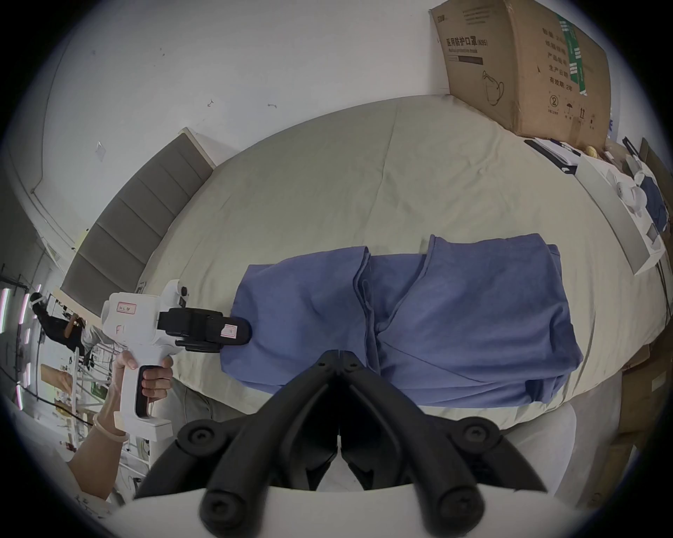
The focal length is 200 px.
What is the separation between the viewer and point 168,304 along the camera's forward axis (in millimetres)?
212

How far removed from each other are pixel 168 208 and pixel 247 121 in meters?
0.656

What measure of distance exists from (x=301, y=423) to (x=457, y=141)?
0.555 metres

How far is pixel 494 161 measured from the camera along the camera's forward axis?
0.284 metres

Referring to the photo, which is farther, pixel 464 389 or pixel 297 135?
pixel 297 135

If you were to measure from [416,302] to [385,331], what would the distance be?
0.042 metres

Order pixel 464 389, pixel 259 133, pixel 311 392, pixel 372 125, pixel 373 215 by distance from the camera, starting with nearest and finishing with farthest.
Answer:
pixel 311 392 < pixel 464 389 < pixel 373 215 < pixel 372 125 < pixel 259 133

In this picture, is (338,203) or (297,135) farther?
(297,135)

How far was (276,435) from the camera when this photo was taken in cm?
4.4

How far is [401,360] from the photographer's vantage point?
16.9cm

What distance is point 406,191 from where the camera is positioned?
309 mm

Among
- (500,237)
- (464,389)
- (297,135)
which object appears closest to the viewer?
(464,389)

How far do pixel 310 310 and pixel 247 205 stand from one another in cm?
39.3

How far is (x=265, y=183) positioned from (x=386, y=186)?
36.6 centimetres

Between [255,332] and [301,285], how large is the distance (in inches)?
3.40

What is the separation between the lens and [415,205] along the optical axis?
0.285m

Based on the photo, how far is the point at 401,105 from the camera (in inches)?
24.23

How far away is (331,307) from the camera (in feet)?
0.724

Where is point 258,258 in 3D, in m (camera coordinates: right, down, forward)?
(-0.138, -0.019, 0.338)

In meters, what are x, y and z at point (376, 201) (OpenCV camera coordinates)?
(0.067, -0.114, 0.316)

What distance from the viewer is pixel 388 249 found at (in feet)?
0.846

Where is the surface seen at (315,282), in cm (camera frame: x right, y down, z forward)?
(-2.5, 1.5, 23.9)

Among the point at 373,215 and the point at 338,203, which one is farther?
the point at 338,203
